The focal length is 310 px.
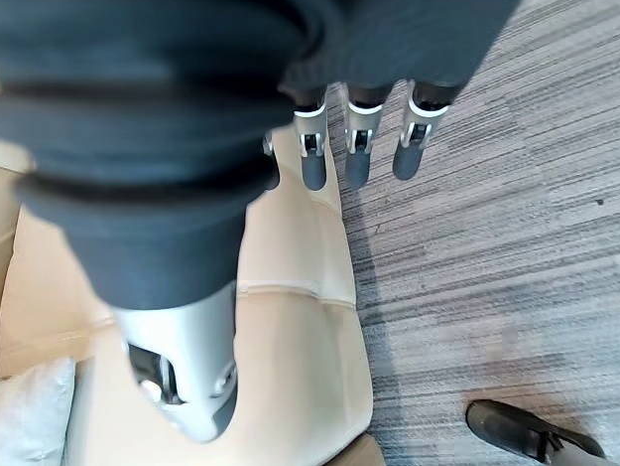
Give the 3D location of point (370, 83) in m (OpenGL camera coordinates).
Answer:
(0.015, 0.037, -0.080)

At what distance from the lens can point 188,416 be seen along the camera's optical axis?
78 millimetres

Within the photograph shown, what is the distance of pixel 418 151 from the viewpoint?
0.167 meters

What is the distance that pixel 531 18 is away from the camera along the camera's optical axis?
677 mm

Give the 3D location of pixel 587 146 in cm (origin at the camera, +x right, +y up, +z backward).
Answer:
(48.6, 15.0, -57.3)

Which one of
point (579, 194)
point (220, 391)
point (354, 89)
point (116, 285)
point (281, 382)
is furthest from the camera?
point (579, 194)

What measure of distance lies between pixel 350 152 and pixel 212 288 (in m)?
0.132

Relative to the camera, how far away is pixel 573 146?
582 mm

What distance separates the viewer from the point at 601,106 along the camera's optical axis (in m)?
0.580

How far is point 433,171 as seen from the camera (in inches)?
26.69

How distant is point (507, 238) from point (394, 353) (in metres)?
0.301

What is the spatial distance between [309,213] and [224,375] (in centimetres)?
39.5

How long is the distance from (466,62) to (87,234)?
0.298 ft

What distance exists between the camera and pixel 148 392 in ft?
0.232

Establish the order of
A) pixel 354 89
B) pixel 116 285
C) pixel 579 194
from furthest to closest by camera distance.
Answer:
pixel 579 194, pixel 354 89, pixel 116 285

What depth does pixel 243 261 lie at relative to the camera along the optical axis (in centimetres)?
35.5

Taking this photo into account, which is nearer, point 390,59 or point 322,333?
point 390,59

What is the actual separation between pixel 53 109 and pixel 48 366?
0.432 m

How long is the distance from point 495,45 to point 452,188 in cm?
32.4

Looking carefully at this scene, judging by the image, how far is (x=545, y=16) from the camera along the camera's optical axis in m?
0.666

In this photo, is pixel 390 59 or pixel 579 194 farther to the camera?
pixel 579 194

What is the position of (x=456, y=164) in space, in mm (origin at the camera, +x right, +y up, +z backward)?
(299, 139, -660)

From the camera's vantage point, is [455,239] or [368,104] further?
[455,239]
